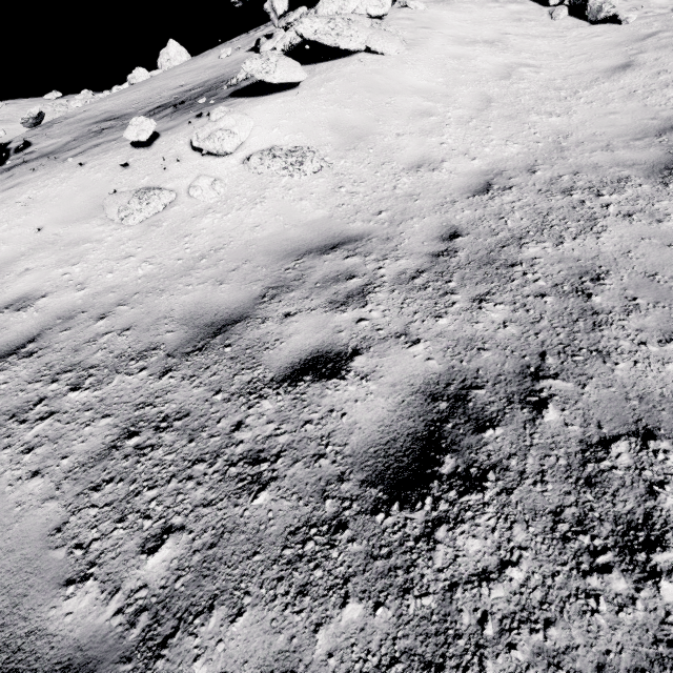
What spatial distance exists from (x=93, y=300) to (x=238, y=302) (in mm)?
1948

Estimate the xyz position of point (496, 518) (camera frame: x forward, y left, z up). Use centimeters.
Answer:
(164, -78, -89)

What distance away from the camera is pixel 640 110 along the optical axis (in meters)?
5.62

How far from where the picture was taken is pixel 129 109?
9.45 m

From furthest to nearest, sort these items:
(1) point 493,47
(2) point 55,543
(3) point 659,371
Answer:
(1) point 493,47
(3) point 659,371
(2) point 55,543

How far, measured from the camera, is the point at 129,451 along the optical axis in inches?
90.0

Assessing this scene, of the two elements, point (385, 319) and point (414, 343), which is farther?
point (385, 319)

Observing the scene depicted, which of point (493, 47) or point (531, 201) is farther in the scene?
point (493, 47)

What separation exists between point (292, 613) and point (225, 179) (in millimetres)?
5484

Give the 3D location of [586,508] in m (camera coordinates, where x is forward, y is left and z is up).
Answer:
(1.61, -1.19, -0.82)

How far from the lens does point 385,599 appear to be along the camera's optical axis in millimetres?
1476

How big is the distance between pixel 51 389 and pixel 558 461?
378cm

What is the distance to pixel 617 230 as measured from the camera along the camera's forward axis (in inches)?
134

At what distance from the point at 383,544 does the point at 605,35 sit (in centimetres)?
1204

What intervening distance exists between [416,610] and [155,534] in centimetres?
141

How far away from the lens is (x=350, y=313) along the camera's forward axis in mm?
3037

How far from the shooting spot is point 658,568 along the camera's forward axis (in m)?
1.40

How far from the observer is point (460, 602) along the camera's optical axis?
1426mm

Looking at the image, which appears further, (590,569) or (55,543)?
(55,543)

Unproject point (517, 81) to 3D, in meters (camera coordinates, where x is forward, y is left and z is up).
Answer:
(6.76, -3.64, 5.12)

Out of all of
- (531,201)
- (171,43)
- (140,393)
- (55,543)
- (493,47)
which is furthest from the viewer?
(171,43)

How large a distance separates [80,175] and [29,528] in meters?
6.51

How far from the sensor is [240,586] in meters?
1.61
